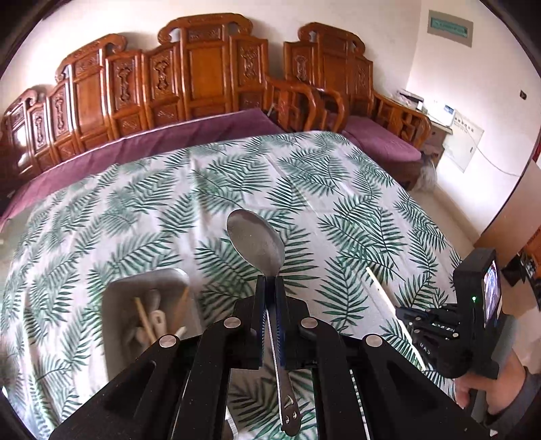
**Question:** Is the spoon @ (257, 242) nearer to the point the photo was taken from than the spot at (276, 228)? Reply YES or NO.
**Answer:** YES.

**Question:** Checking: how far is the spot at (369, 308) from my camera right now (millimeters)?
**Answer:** 255 mm.

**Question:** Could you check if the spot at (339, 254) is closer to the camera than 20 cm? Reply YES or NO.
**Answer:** NO.

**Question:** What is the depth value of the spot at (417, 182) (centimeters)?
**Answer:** 130.1 cm.

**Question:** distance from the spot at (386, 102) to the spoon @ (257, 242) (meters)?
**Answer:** 1.482 m.

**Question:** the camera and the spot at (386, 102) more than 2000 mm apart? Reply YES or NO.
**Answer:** NO.

